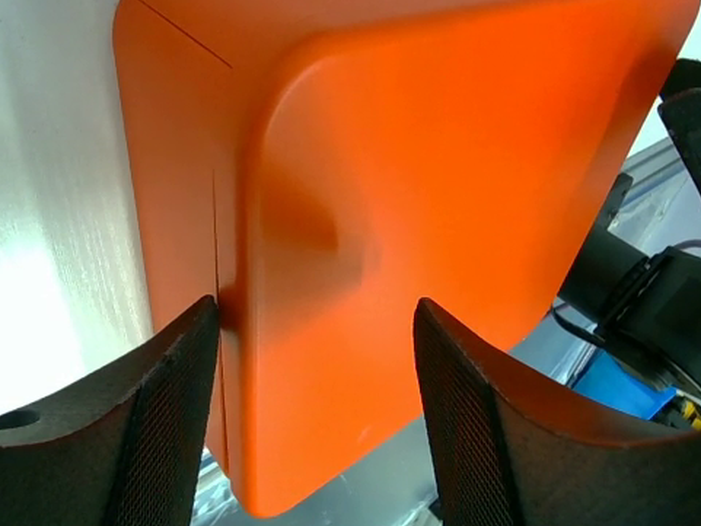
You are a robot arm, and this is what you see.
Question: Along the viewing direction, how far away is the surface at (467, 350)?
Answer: Approx. 0.105 metres

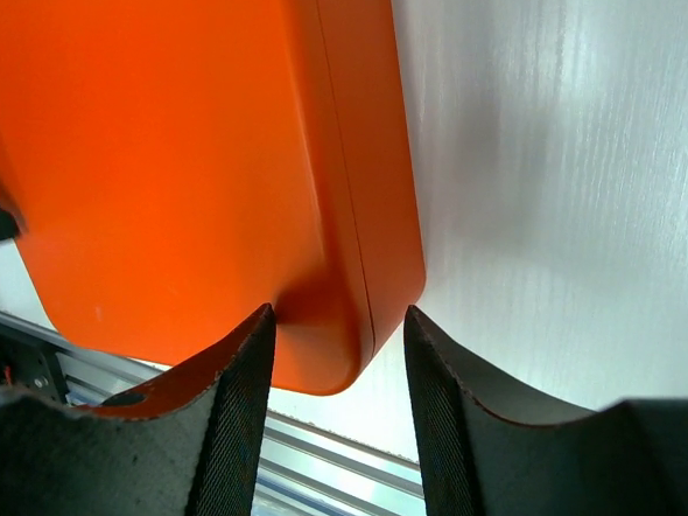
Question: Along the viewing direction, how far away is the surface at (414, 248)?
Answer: Approx. 0.175 metres

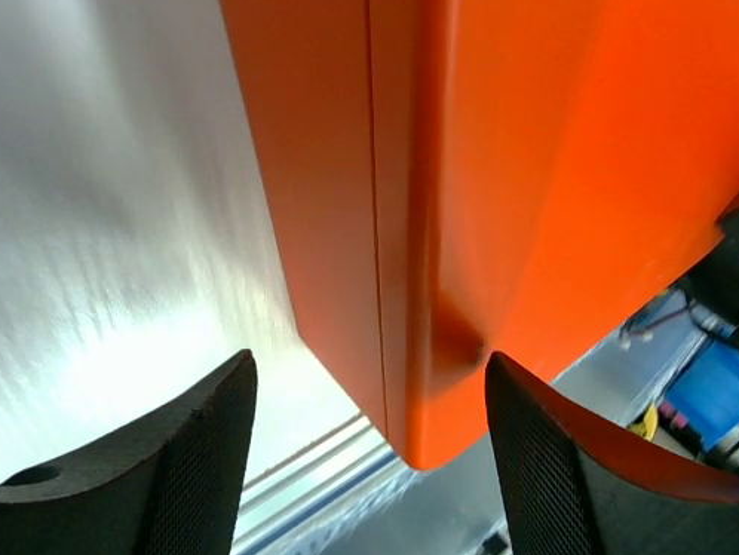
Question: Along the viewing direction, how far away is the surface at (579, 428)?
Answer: Approx. 0.093 metres

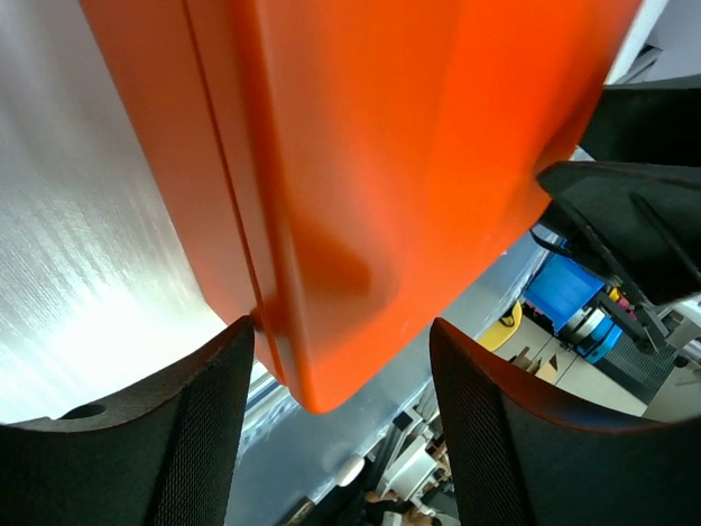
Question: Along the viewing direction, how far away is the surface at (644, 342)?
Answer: Approx. 1.222 metres

